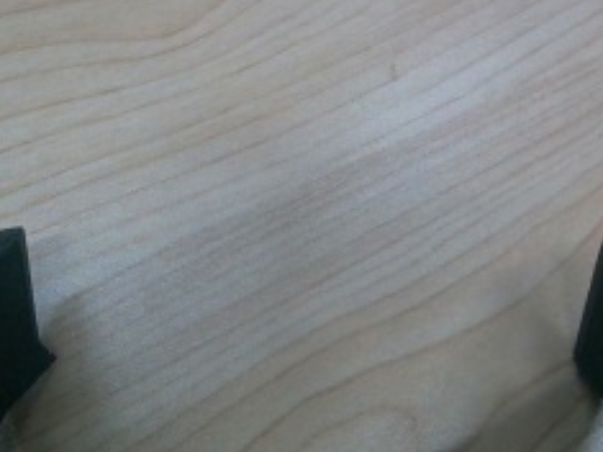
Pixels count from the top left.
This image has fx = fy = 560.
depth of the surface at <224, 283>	10 cm
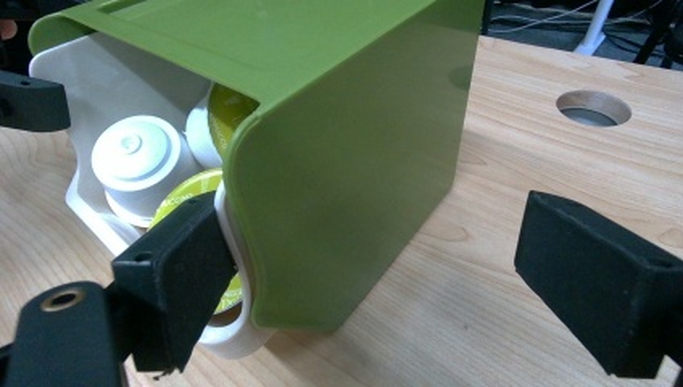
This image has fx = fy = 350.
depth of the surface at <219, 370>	16 cm
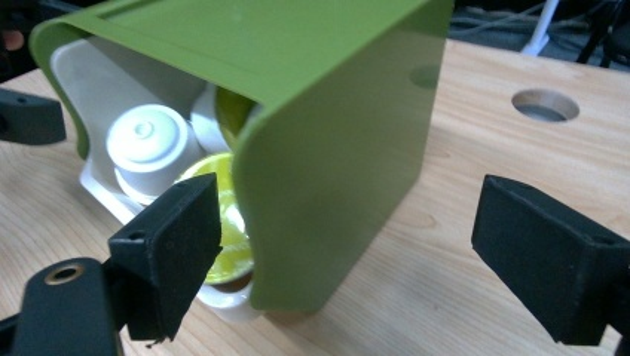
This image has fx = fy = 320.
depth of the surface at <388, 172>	17 cm
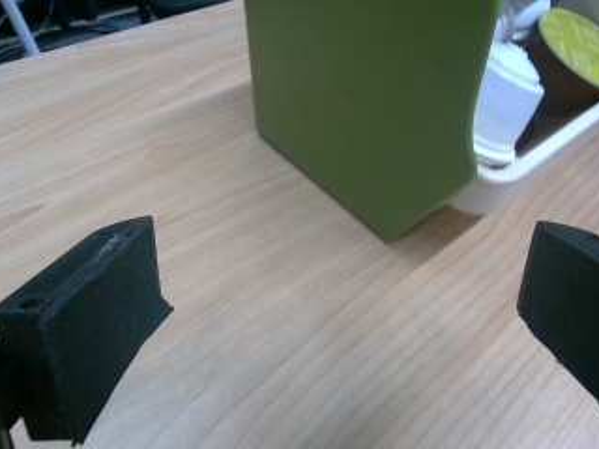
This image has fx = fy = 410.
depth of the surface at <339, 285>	19 cm
